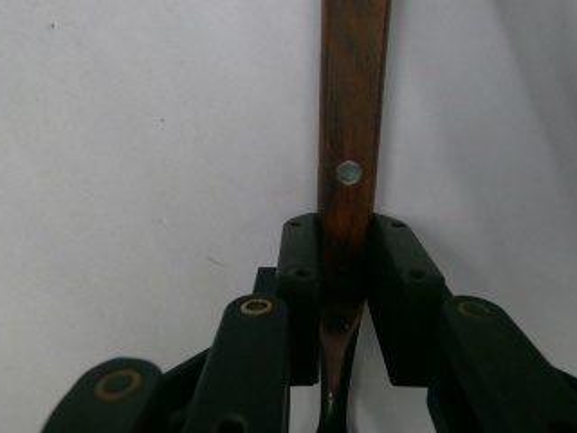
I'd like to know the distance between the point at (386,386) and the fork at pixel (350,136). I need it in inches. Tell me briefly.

Somewhere around 3.0 inches.

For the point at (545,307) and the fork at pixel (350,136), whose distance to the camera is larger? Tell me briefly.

Looks like the point at (545,307).

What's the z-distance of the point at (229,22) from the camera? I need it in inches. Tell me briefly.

Around 3.8 inches.

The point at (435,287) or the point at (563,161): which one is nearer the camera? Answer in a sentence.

The point at (435,287) is nearer the lens.

